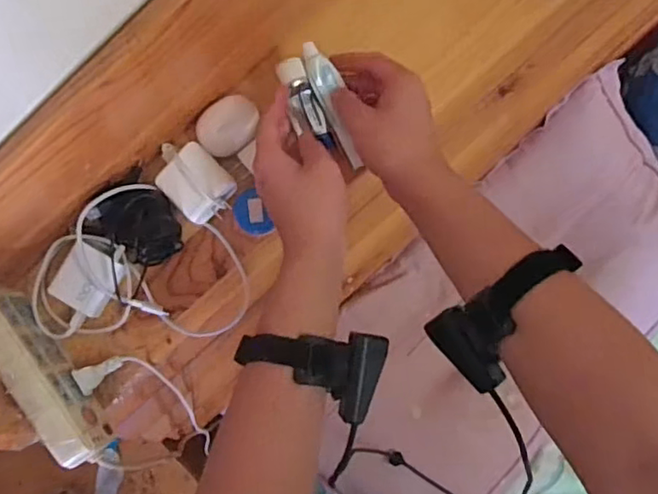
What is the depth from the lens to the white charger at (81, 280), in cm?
55.7
